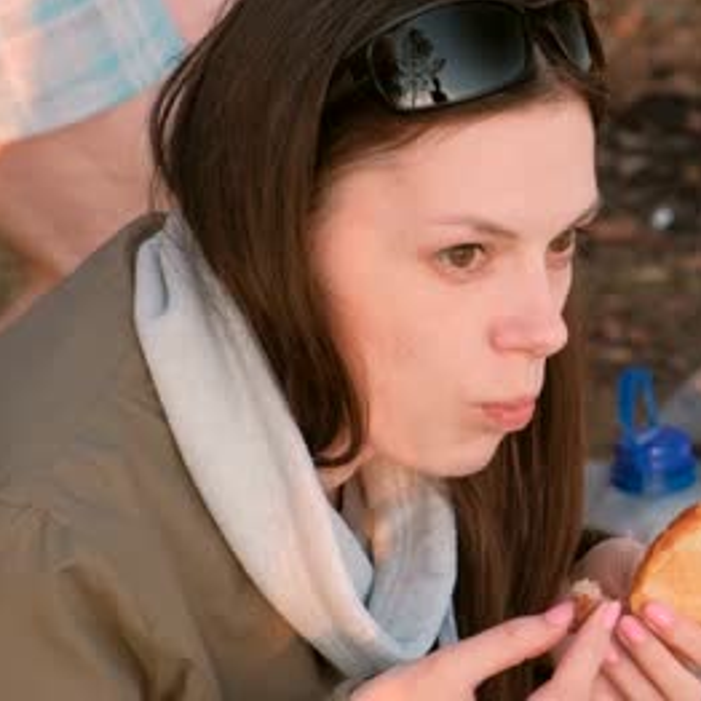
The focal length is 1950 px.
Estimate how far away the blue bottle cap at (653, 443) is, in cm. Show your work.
Opposite edges: (648, 368), (639, 497)
Real span ≈ 22.4 cm
Span in the image = sqrt((648 - 639)^2 + (497 - 368)^2) = 129 px
Distance = focal length * real span / span in the image = 1950 * 22.4 / 129 = 338.6 cm
